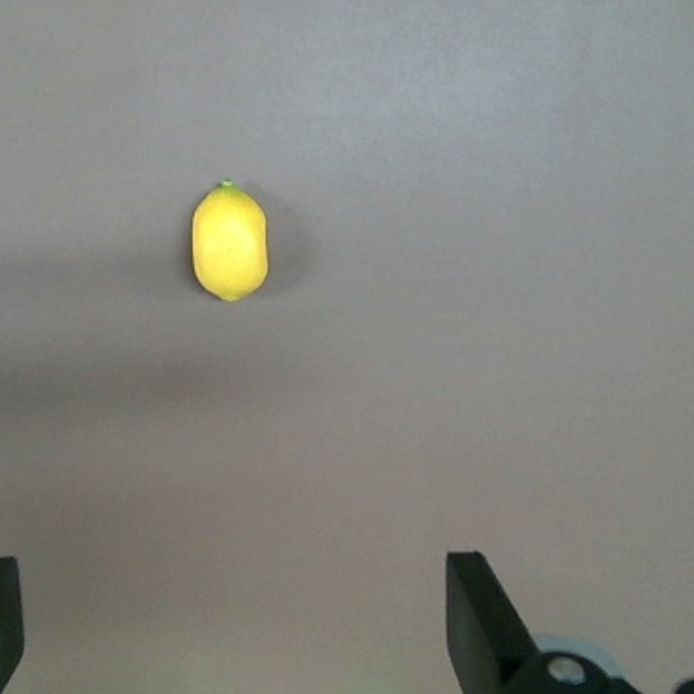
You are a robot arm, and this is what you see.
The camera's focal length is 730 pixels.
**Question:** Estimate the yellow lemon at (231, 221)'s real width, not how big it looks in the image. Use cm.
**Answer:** approx. 5.3 cm

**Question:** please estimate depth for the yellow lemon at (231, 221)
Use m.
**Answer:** approx. 0.536 m

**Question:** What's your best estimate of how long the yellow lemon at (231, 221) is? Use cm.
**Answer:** approx. 9.0 cm

